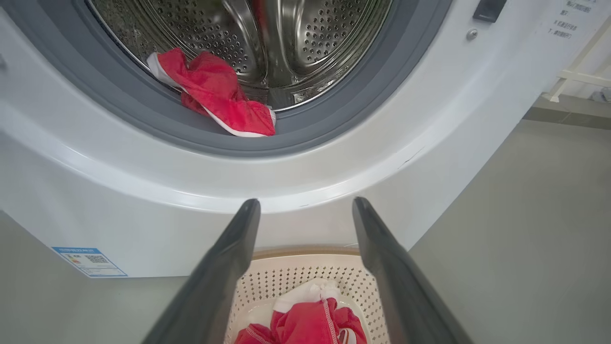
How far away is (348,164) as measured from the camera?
11.15 inches

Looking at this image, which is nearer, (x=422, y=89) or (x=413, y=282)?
(x=413, y=282)

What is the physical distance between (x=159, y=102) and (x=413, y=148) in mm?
273

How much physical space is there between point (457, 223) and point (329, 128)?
538mm

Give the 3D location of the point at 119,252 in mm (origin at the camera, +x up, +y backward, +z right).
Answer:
(-133, -355, -289)

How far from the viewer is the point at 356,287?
41.2 centimetres

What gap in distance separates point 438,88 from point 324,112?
11.3 cm

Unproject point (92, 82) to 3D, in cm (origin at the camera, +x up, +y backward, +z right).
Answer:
(7.2, -19.0, -18.0)

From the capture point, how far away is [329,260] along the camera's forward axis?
0.39m

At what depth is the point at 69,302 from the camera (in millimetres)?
378

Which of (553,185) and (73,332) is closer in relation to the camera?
(73,332)

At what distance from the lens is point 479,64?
206 millimetres

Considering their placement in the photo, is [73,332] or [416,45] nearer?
[416,45]

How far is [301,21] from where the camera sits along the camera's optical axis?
0.42m

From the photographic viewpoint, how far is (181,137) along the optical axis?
0.24 meters

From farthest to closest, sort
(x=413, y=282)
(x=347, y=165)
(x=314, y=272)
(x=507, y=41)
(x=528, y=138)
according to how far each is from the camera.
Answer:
1. (x=528, y=138)
2. (x=314, y=272)
3. (x=347, y=165)
4. (x=507, y=41)
5. (x=413, y=282)

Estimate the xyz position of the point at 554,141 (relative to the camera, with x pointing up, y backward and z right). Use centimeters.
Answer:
(11.3, -96.1, 108.9)

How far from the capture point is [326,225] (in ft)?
1.15

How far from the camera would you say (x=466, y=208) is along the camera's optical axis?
0.64m

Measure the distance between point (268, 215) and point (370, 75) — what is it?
215mm

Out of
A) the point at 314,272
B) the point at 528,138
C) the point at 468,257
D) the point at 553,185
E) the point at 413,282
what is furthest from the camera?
the point at 528,138

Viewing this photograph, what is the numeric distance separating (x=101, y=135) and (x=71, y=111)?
0.03m

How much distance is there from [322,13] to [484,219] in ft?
2.12
